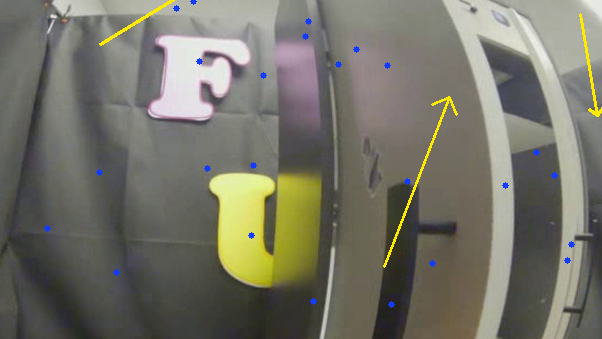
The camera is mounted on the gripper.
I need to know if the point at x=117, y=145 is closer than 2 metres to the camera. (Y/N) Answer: Y
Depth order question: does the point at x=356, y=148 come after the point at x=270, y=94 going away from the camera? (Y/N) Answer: N
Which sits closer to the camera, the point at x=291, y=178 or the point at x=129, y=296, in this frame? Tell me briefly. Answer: That's the point at x=291, y=178.
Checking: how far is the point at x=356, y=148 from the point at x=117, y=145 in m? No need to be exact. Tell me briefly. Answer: approx 0.68 metres
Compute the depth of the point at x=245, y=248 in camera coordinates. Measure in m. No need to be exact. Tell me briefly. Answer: It's 0.81 metres away.
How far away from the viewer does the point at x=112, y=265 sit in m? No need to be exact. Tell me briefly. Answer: I'd estimate 0.70 metres.
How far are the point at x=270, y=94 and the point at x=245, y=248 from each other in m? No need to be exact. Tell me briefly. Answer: Just about 0.50 metres.
